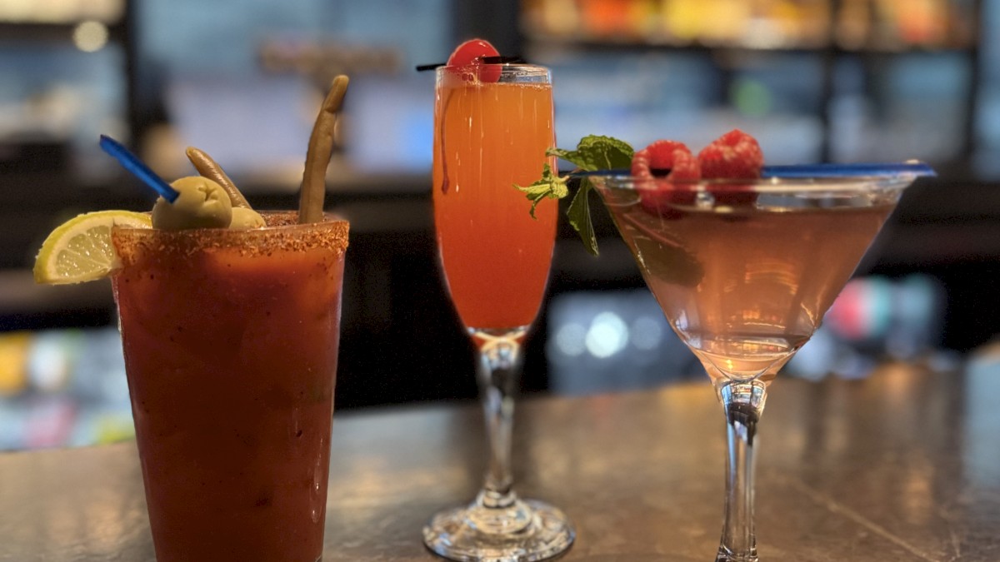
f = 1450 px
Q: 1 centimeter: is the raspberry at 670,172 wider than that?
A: Yes.
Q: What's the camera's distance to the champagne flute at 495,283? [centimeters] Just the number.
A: 65.1
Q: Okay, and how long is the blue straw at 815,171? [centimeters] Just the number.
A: 12.1
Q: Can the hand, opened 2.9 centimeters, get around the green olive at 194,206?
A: Yes.
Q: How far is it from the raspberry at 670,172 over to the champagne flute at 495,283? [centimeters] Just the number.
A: 17.0
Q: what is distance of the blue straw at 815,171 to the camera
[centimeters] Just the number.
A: 48.2
